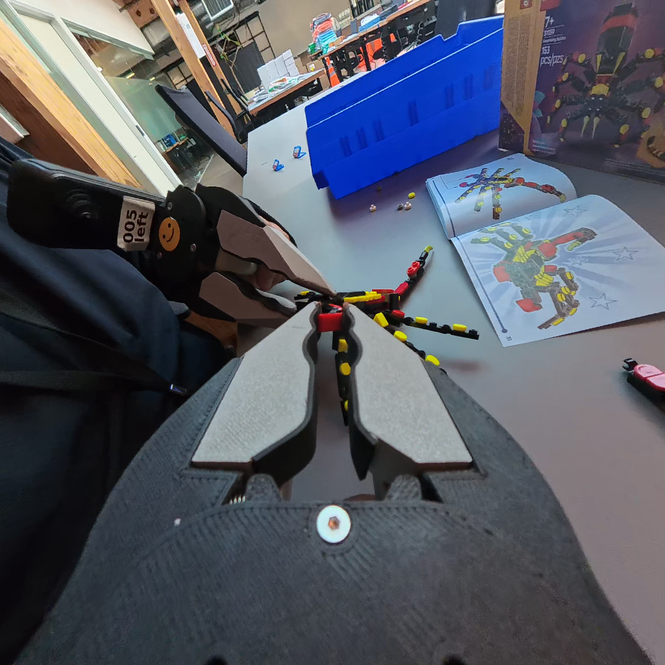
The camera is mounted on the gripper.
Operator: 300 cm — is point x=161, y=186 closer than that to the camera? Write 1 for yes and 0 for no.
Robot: 0
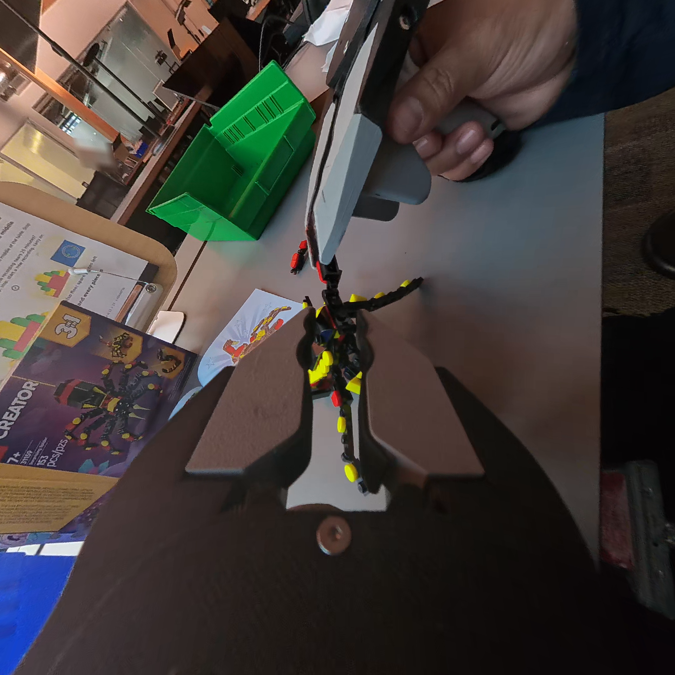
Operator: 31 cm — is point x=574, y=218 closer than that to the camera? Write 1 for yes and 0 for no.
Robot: 1
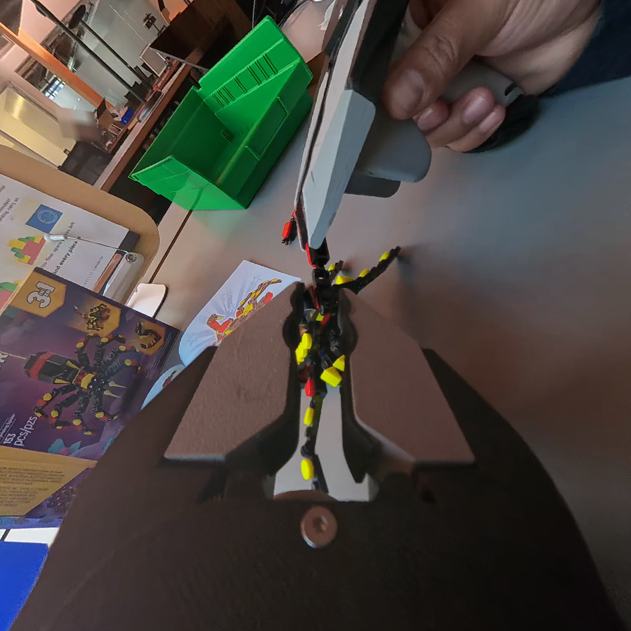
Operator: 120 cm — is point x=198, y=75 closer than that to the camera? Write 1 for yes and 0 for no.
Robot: 0
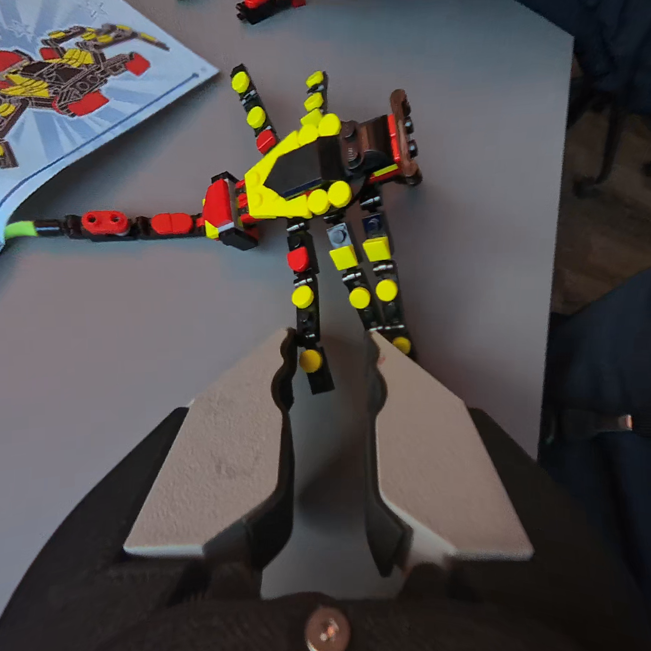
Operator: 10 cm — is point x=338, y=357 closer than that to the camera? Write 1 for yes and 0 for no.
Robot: 0
